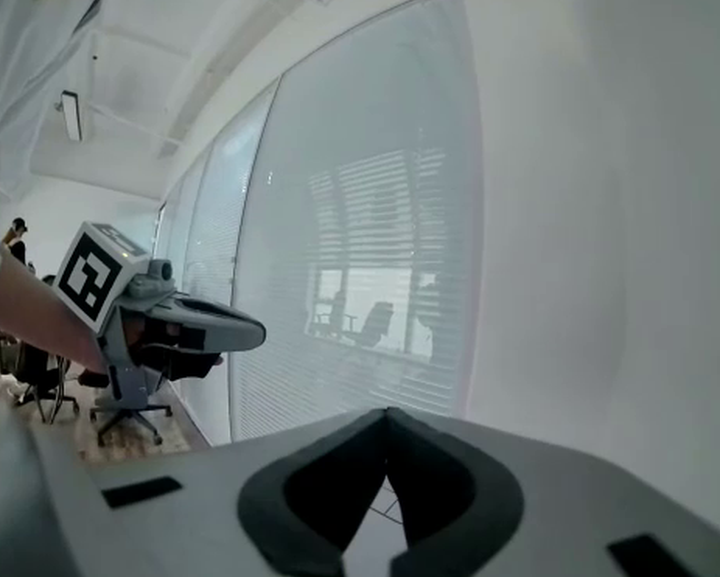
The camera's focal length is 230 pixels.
- camera range to point (x=476, y=193): 44.5 centimetres.
- point (x=538, y=285) depth: 35.6 centimetres.
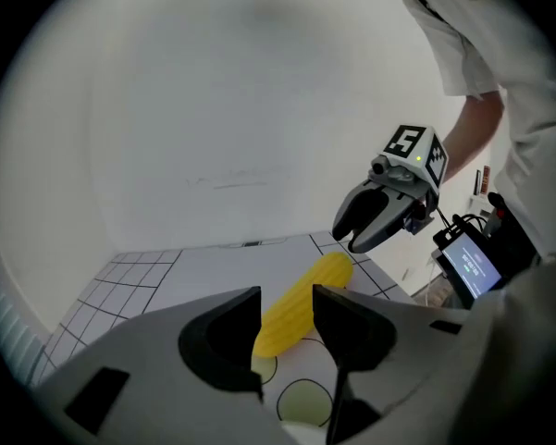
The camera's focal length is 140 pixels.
- camera range to point (x=201, y=291): 18.7 centimetres.
- point (x=165, y=216) depth: 26.2 centimetres.
